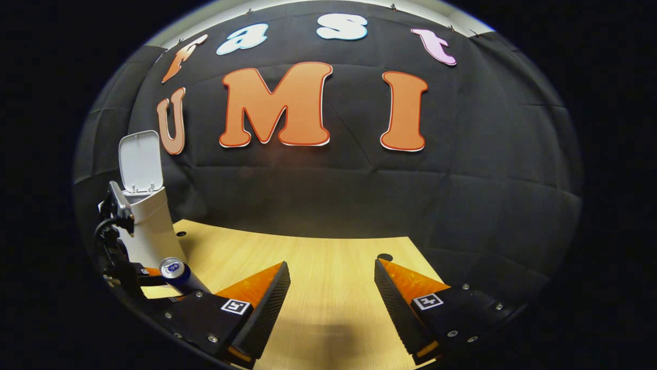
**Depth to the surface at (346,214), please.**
Approx. 57.9 cm.

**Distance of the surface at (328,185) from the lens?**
Approx. 53.3 cm.

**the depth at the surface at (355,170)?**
Approx. 51.4 cm.

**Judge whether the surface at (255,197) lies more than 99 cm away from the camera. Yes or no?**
No.

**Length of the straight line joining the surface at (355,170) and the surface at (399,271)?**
Approx. 42.3 cm.

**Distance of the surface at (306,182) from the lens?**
Approx. 52.8 cm.

